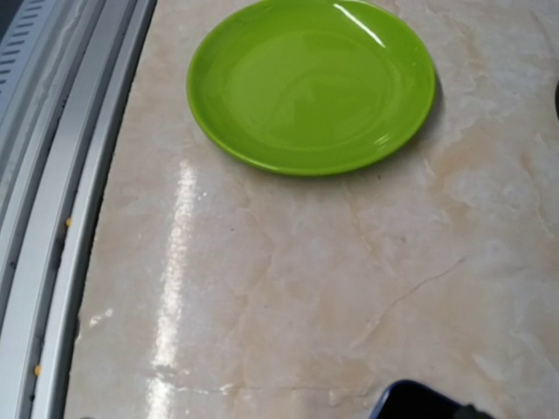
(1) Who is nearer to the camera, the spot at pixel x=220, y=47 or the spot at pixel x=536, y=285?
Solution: spot at pixel x=536, y=285
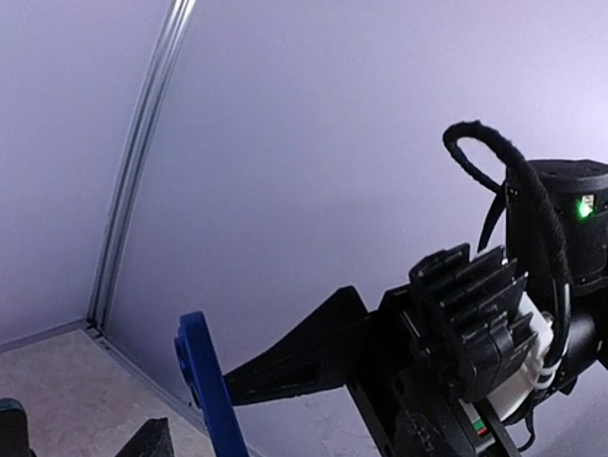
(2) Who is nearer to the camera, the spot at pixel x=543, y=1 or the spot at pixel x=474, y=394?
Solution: spot at pixel x=474, y=394
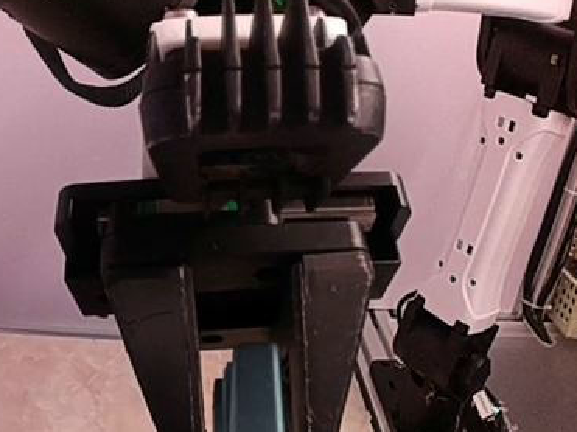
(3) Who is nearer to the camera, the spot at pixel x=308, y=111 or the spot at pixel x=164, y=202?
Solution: spot at pixel x=308, y=111
